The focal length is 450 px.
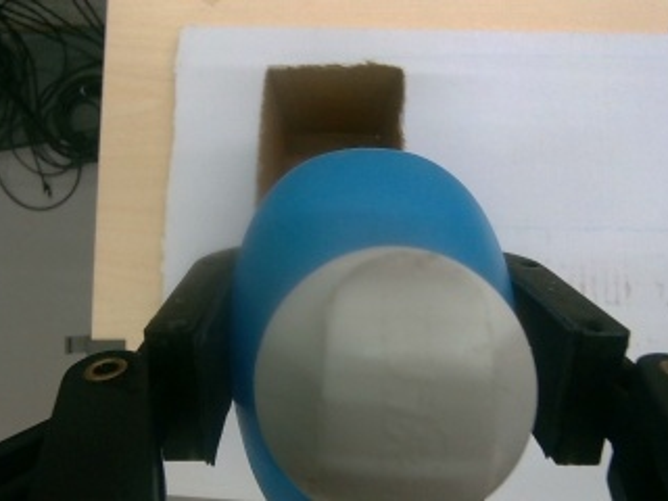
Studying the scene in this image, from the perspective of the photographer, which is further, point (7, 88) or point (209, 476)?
point (7, 88)

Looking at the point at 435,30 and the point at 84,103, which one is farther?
the point at 84,103

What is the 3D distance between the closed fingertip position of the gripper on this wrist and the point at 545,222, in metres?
0.403

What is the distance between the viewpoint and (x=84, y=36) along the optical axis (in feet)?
3.870

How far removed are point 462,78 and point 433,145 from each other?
0.081m

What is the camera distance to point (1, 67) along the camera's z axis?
3.833 feet

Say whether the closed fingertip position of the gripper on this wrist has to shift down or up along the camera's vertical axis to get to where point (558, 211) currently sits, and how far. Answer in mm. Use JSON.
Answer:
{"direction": "up", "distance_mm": 46}

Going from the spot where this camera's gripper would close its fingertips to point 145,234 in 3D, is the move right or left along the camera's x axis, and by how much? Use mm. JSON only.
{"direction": "left", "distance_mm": 212}

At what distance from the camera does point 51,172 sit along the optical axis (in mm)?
1157

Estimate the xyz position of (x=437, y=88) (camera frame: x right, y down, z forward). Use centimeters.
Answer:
(10.8, -17.0, 48.0)

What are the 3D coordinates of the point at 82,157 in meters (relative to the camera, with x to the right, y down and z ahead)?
(-0.655, -0.242, 1.155)

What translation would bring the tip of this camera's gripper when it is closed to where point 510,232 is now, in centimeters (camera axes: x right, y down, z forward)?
(17.0, -2.5, 34.5)

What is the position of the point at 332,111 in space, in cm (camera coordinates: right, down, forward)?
(-0.1, -12.4, 40.7)

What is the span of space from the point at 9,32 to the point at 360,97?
1285 millimetres

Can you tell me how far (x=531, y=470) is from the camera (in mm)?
445

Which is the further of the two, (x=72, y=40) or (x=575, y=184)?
(x=72, y=40)

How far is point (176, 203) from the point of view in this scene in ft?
1.576

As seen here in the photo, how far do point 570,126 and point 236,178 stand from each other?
0.350m

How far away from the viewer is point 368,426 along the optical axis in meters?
0.060

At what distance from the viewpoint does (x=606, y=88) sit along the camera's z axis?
47.5 centimetres

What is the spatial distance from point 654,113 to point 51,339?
1.279 m

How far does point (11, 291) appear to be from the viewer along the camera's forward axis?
1.131 meters

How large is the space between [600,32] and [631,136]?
119mm

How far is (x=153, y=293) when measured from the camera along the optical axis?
0.484 meters

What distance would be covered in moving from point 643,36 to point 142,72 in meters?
0.541
